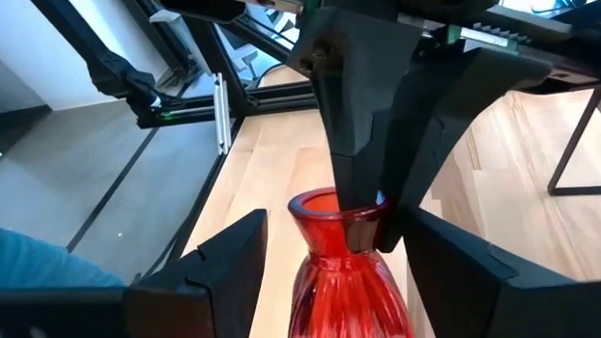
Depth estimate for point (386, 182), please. 11.5 cm.
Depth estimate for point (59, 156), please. 261.0 cm.
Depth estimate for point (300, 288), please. 11.5 cm.
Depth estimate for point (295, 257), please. 40.8 cm.
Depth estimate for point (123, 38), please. 281.0 cm.
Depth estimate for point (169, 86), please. 297.8 cm.
